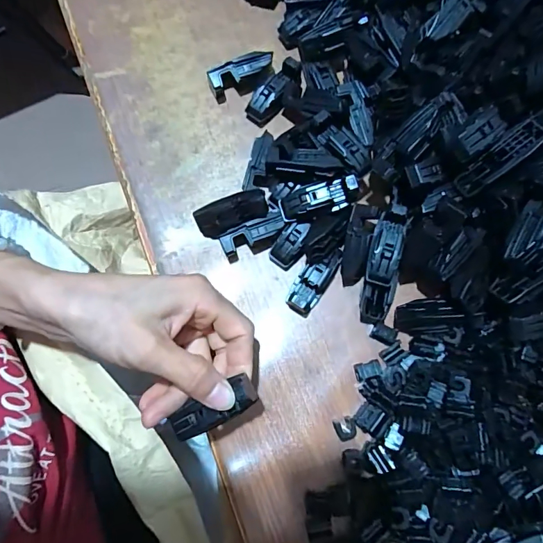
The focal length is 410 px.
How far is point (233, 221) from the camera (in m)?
0.28
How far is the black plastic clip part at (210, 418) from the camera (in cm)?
23.1
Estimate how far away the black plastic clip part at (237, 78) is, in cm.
31.7
